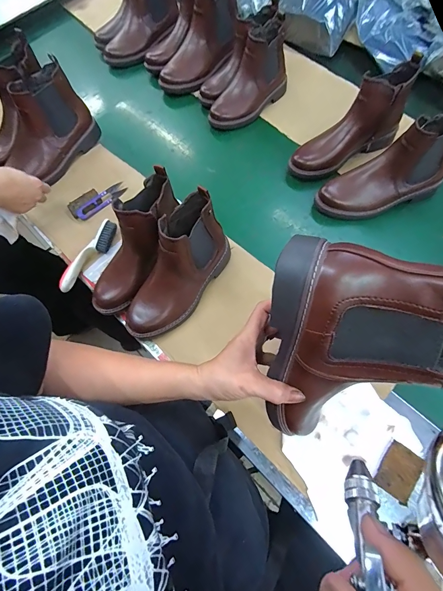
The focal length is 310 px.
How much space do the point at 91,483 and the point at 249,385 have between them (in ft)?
0.56

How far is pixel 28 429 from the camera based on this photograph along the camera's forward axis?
0.20 m

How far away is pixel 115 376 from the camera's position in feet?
1.16

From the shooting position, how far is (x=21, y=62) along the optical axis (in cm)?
67.7

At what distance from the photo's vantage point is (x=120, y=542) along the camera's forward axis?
194mm

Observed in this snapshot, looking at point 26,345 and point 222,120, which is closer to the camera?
point 26,345

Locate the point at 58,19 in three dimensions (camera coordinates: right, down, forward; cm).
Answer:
(-54.2, -92.0, 104.4)

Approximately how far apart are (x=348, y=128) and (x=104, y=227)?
0.54 metres

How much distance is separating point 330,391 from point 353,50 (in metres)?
0.95

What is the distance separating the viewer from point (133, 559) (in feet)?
0.64

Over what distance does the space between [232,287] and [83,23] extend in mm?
1107

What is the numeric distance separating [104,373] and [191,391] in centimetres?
10.0

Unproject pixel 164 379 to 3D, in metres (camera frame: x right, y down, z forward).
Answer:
(-0.065, 0.096, 0.356)

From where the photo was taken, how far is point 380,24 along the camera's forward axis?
2.566 ft

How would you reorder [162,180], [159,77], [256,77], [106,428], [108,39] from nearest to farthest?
[106,428] → [162,180] → [256,77] → [159,77] → [108,39]

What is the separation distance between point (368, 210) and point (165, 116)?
0.58 meters

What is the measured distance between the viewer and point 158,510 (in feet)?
0.86

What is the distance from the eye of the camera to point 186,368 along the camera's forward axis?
14.30 inches

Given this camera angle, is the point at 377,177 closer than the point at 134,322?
No

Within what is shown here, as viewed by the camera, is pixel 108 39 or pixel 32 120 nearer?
pixel 32 120

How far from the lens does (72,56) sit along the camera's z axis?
1116 millimetres

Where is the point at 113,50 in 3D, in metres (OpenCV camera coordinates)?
(-0.310, -0.706, 0.902)

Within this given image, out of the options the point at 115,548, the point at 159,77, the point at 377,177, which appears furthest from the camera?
the point at 159,77
